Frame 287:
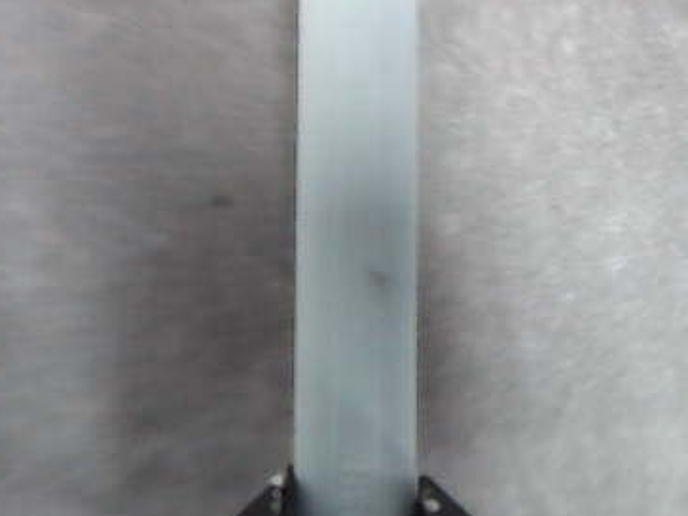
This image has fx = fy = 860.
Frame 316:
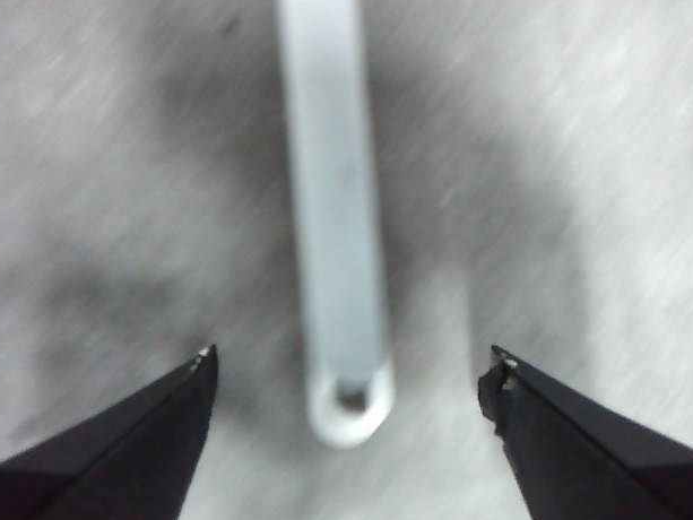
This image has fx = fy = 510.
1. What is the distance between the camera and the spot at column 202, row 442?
0.120 metres
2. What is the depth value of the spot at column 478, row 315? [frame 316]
0.145 metres
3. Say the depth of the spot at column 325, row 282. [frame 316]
0.141 metres
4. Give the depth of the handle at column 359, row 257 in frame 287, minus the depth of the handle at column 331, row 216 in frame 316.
-0.024 metres
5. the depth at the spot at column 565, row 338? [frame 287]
0.242 metres
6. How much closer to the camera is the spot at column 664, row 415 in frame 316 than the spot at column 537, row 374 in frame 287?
0.088 metres
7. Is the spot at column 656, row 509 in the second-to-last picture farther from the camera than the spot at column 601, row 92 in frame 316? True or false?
true
